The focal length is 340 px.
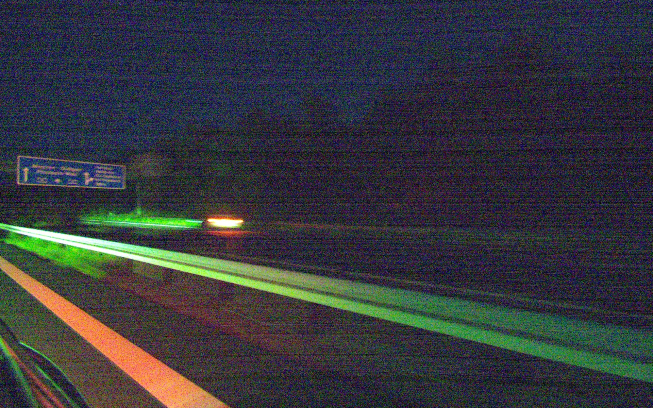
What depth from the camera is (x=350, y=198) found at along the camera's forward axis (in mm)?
31911

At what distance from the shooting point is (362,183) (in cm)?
3153

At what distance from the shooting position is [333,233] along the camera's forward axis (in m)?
27.6

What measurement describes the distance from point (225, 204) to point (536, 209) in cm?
3588

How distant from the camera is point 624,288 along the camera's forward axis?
13.3 ft

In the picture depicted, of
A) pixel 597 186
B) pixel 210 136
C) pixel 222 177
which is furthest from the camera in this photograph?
pixel 210 136

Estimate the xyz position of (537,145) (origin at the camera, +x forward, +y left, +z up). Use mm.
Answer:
(21915, -13930, 3586)

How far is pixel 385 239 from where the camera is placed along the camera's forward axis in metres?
22.1

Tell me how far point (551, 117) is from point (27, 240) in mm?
29094

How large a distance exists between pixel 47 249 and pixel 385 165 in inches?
875

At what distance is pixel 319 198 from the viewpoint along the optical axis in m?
35.3

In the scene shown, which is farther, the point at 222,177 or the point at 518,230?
the point at 222,177

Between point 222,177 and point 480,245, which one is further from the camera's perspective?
point 222,177

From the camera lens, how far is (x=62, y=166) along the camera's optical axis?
5270 cm

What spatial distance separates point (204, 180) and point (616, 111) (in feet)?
161

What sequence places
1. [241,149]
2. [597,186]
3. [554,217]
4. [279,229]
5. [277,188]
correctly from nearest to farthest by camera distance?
[597,186] → [554,217] → [279,229] → [277,188] → [241,149]

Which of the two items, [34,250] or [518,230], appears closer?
[34,250]

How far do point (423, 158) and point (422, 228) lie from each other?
264 inches

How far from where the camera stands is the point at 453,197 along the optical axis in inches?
1022

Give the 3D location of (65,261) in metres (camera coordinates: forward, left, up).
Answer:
(9.93, 7.49, -1.68)

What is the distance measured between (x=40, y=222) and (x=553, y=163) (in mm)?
30643

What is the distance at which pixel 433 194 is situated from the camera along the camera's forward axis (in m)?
27.1

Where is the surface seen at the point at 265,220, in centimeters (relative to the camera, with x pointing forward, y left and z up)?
(3932, 651, -196)
